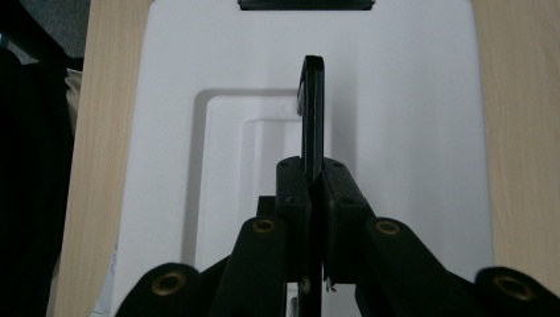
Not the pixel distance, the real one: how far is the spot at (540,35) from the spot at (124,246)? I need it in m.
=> 0.415
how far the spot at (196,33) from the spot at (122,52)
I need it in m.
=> 0.207
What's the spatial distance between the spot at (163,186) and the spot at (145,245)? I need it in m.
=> 0.029
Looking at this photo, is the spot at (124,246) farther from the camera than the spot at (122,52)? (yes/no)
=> no
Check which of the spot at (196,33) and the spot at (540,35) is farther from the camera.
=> spot at (540,35)
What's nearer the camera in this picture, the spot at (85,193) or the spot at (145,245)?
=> spot at (145,245)
